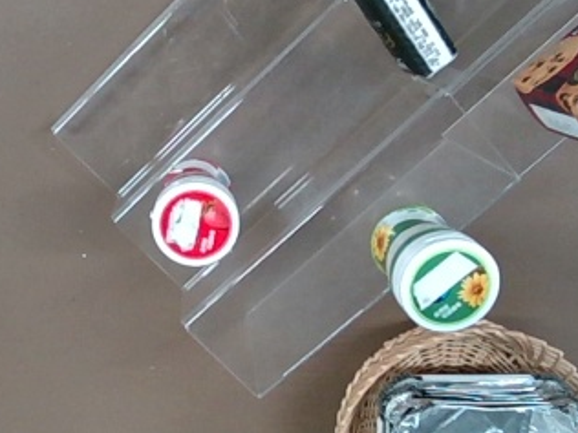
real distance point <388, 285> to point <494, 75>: 17.4 cm
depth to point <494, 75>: 52.8 cm
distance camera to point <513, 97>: 48.6 cm
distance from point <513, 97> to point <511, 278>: 21.4 cm
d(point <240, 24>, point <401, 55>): 16.3 cm
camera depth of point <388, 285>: 46.7 cm
